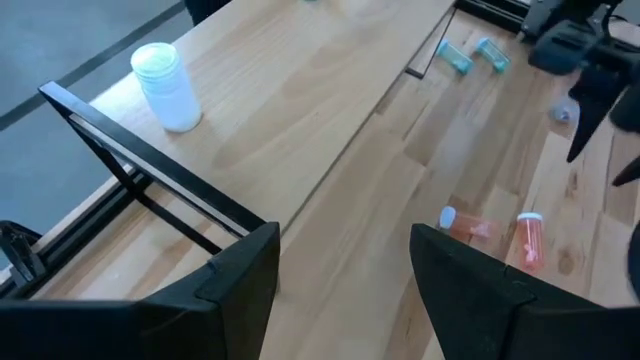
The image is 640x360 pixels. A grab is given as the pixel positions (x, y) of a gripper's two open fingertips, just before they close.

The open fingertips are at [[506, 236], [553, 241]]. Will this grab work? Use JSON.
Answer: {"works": true}

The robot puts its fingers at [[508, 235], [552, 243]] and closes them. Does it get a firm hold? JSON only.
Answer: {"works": true}

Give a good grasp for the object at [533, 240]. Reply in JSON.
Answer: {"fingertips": [[513, 239], [546, 241]]}

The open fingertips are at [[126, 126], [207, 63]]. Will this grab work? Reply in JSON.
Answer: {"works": true}

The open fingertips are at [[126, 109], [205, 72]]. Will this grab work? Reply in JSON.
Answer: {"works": true}

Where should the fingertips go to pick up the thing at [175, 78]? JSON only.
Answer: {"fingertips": [[132, 104], [205, 81]]}

